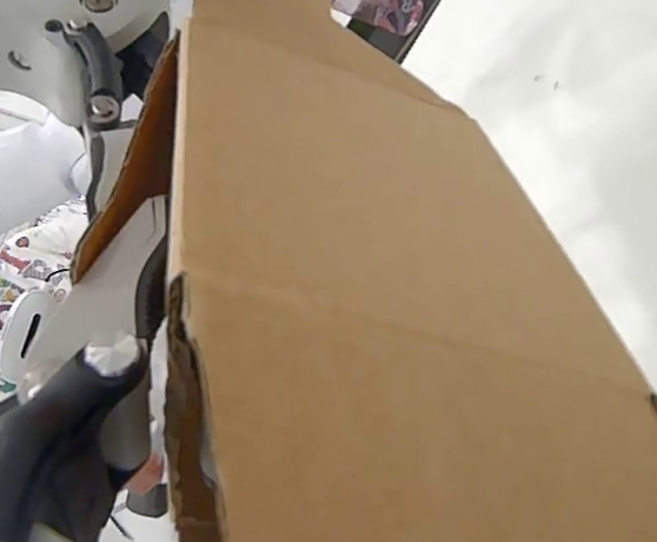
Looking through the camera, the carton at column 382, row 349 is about 7.3 cm away.
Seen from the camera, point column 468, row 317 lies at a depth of 8.4 cm.
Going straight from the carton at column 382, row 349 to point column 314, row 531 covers 2.4 cm.
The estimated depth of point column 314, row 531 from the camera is 5.8 cm.
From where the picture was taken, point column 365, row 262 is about 8.1 cm away.
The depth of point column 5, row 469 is 6.4 cm.
